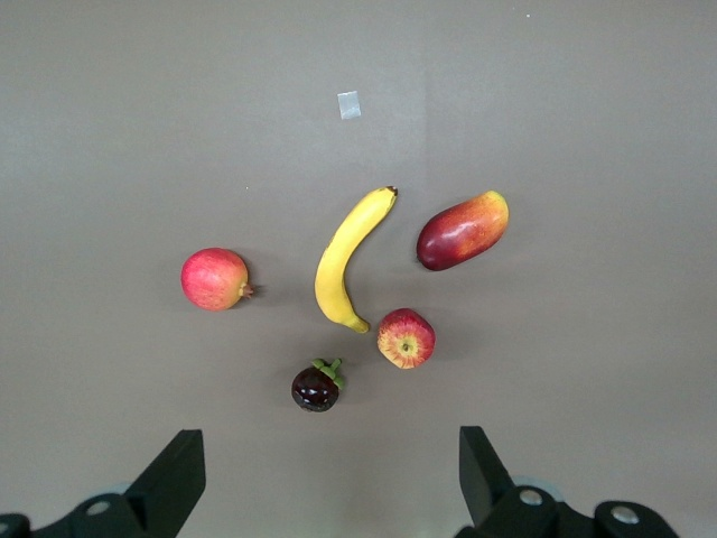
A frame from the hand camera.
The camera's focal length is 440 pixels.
To line up with the red-and-yellow mango-like fruit at x=464, y=230, the gripper must shift right.
Straight-line range from the fingertips to the apple at x=404, y=339: 14.1 inches.
I can touch the smooth pinkish-red round fruit at x=216, y=278 with my fingertips by moving 6.3 inches to the left, 1.1 inches up and 13.5 inches forward.
The lateral shift required before the jaws line up with the dark purple mangosteen at x=316, y=387 is 1.9 inches to the left.
In this camera frame, the fingers aim at the red-and-yellow mango-like fruit at x=464, y=230 once they move up.
Relative to the camera, the banana at x=341, y=263 sits at a depth of 20.8 inches.
